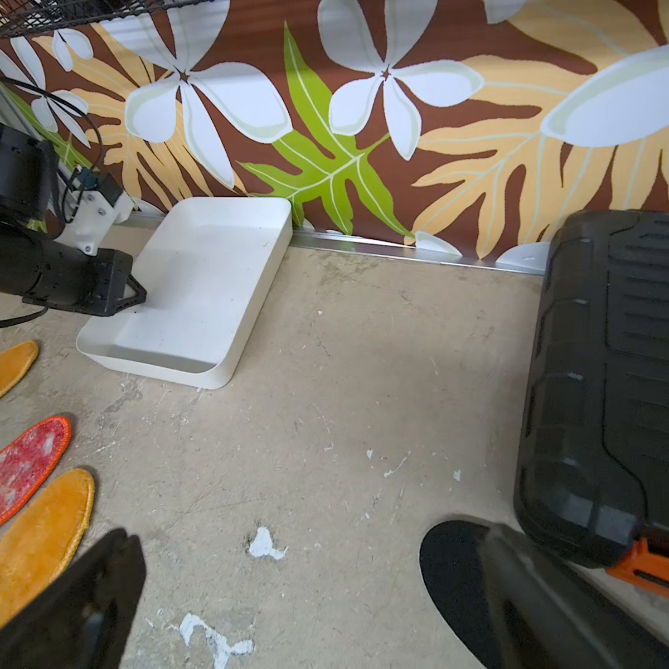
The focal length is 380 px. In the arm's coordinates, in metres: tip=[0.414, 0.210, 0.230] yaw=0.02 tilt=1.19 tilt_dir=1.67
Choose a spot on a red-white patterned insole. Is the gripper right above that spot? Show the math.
Red-white patterned insole: at (1, 489)
Where the gripper would land: (369, 633)
Error right in the image ~ -0.351 m
Error up in the image ~ 0.109 m
Image right, in the arm's axes = (cos(yaw), sin(yaw)) = (cos(0.02), sin(0.02)) = (1.000, 0.020)
Image up, in the arm's axes = (-sin(yaw), cos(yaw)) = (-0.020, 1.000)
Move = error right * image right + error up * image up = -0.351 * (1.000, 0.020) + 0.109 * (-0.020, 1.000) = (-0.353, 0.102) m
New position = tip + move = (0.414, 0.210) + (-0.353, 0.102) = (0.061, 0.312) m
Distance to move = sqrt((-0.353)**2 + 0.102**2) = 0.367 m
Lined up (within 0.02 m)? 0.367 >= 0.02, so no
